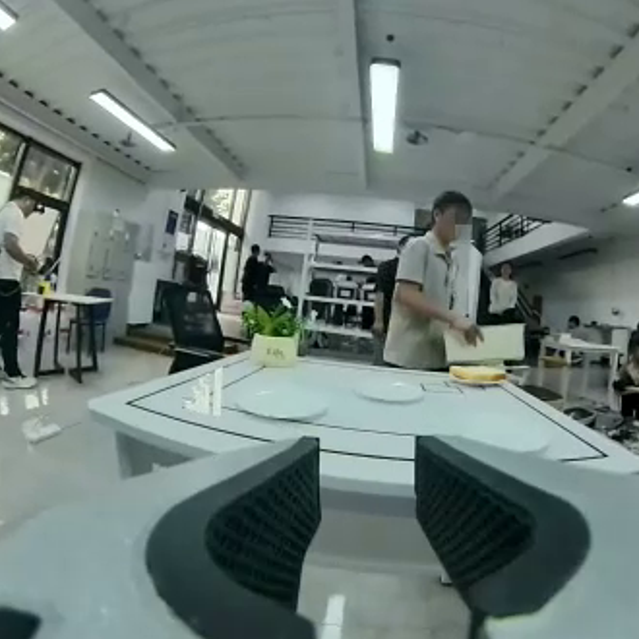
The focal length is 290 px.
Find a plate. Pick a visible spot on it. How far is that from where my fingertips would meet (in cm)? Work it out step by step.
Where the fingertips would meet: at (385, 427), depth ≈ 11.0 cm
Plate: at (272, 403), depth ≈ 45.2 cm
Ahead = object depth − fingertip depth = 45.2 − 11.0 = 34.2 cm
Right of the fingertips ≈ -16.1 cm
Down from the fingertips ≈ 12.8 cm
Total distance = √(ahead² + right² + down²) = √(34.2² + (-16.1)² + 12.8²) = 39.9 cm
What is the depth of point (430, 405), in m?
0.54
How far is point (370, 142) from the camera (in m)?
3.14
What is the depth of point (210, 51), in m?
1.79
